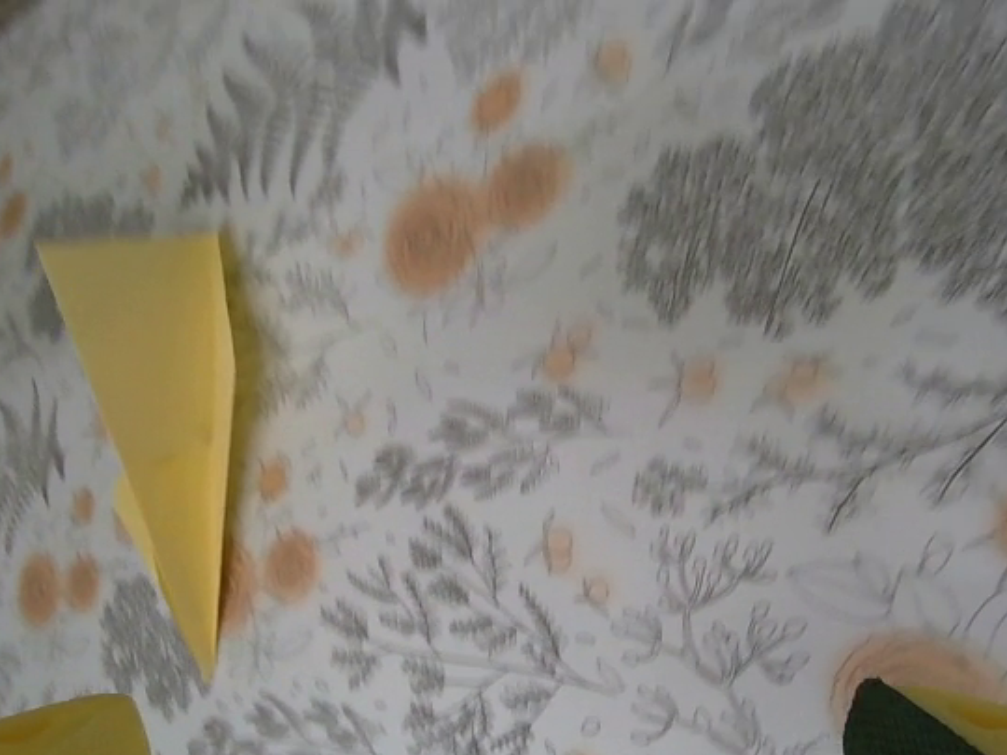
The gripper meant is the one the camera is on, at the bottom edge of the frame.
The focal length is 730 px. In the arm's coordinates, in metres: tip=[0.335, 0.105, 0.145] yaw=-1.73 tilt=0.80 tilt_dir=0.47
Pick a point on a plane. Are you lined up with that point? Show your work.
Plane: at (163, 411)
Going straight down, the gripper lands at: (739, 642)
Offset right in the picture ≈ -0.226 m
Offset up in the picture ≈ 0.092 m
Picture right, in the arm's axes = (cos(yaw), sin(yaw)) = (cos(-1.73), sin(-1.73)) = (-0.159, -0.987)
Picture up, in the arm's axes = (-sin(yaw), cos(yaw)) = (0.987, -0.159)
Move = offset right * picture right + offset up * picture up = -0.226 * (-0.159, -0.987) + 0.092 * (0.987, -0.159) = (0.127, 0.208) m
Target = tip + move = (0.335, 0.105) + (0.127, 0.208) = (0.462, 0.313) m
Length of the move = sqrt(0.127^2 + 0.208^2) = 0.244 m
Lined up (within 0.02 m)? 0.244 >= 0.02, so no
